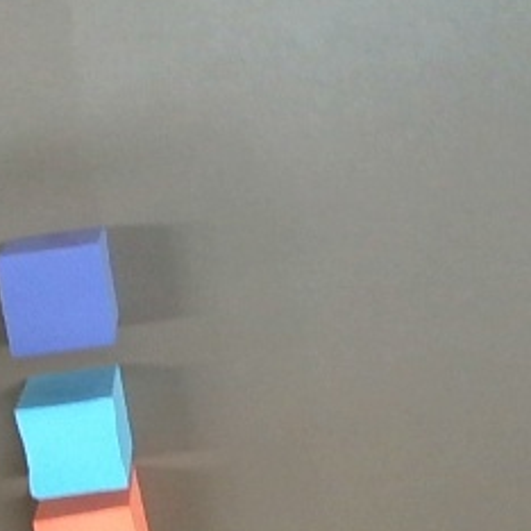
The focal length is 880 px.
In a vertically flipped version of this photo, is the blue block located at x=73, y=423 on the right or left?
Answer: left
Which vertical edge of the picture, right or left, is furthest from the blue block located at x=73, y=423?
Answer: right
